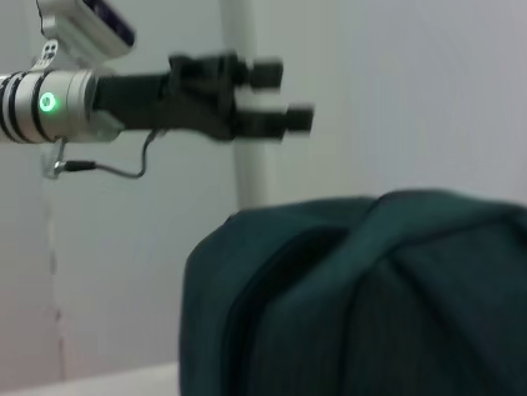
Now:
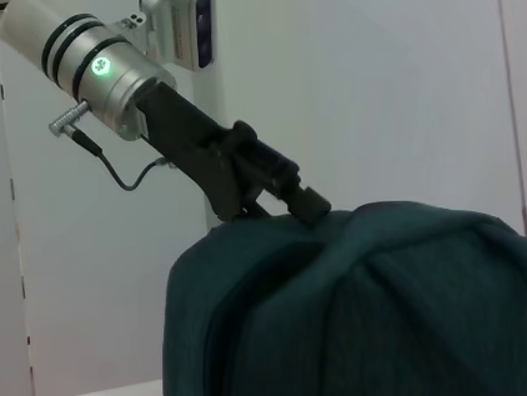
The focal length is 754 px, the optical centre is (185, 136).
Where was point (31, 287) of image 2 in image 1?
[61, 263]
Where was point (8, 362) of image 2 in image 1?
[38, 336]
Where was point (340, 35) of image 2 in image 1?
[373, 12]
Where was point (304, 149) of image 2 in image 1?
[334, 128]
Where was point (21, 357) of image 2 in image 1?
[50, 332]
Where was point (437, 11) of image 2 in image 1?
out of view
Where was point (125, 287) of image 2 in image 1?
[154, 265]
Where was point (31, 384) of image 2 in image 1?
[61, 358]
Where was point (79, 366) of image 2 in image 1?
[108, 341]
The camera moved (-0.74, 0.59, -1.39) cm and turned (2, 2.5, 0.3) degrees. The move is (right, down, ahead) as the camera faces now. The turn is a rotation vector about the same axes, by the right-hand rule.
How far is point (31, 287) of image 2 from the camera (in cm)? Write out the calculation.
Same point in image 1: (61, 263)
Lens distortion: small
Corrected for the turn = (61, 263) rotated by (-2, -2.5, -0.3) degrees = (27, 292)
Parallax in y = 292 − 287 = 5 px, too small to triangulate
Depth by eye ≈ 143.4 cm
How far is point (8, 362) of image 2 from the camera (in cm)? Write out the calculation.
Same point in image 1: (38, 336)
Lens distortion: small
Corrected for the turn = (38, 336) rotated by (-2, -2.5, -0.3) degrees = (3, 367)
Parallax in x = 3 − 8 = -5 px, too small to triangulate
Depth by eye ≈ 144.4 cm
